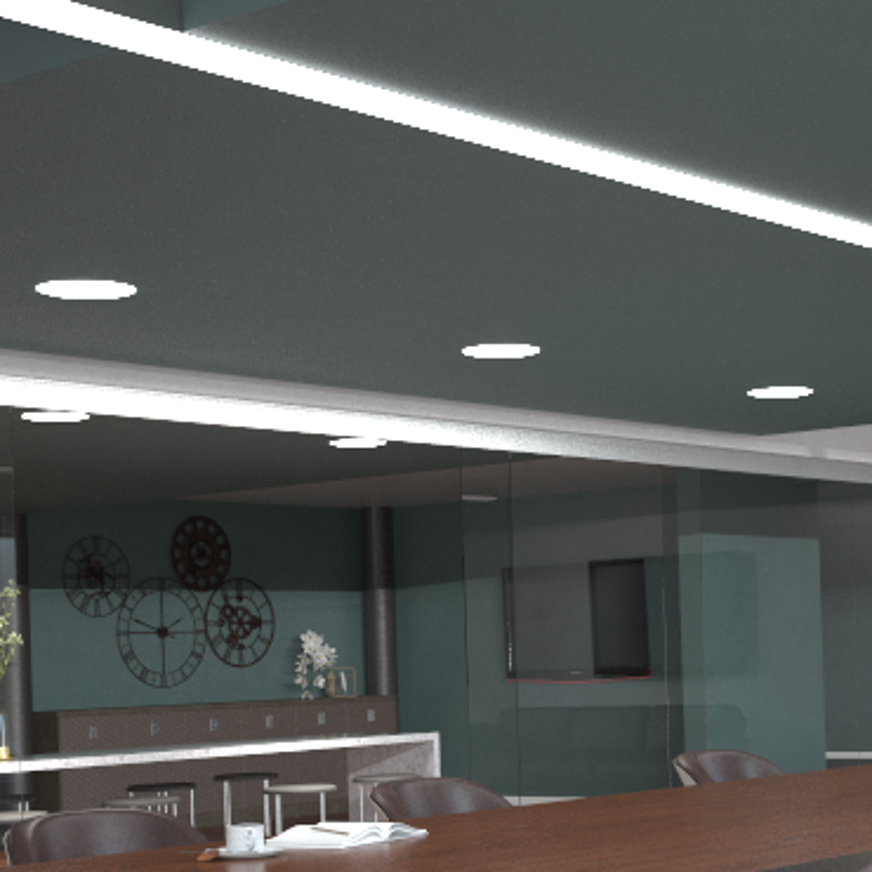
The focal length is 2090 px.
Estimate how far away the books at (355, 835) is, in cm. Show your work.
Endpoints: (272, 837), (425, 834)
True span ~ 29.2 cm
Span in the image = sqrt((425 - 272)**2 + (837 - 834)**2) = 153 px
Distance = focal length * true span / span in the image = 2090 * 29.2 / 153 = 398.9 cm
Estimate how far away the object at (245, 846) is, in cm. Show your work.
Endpoints: (205, 852), (288, 847)
True span ~ 14.9 cm
Span in the image = sqrt((288 - 205)**2 + (852 - 847)**2) = 83 px
Distance = focal length * true span / span in the image = 2090 * 14.9 / 83 = 375.2 cm
